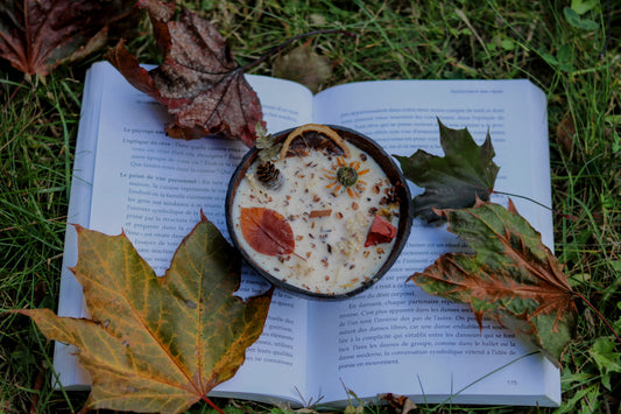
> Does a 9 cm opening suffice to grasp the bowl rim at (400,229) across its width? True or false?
false
